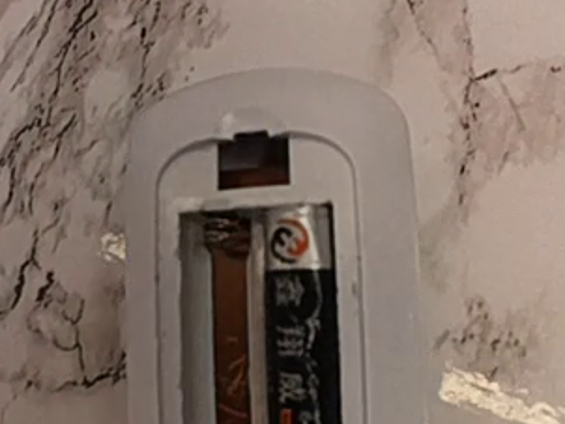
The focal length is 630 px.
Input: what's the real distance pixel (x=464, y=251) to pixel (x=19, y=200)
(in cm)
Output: around 9.5 cm
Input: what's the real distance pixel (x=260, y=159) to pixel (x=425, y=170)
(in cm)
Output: around 4.3 cm
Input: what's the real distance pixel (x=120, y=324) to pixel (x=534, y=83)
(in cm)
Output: around 9.6 cm
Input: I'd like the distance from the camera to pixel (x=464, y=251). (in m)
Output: around 0.114 m
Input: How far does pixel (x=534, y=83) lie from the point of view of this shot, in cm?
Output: around 12.0 cm
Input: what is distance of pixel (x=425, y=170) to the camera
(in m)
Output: around 0.119 m
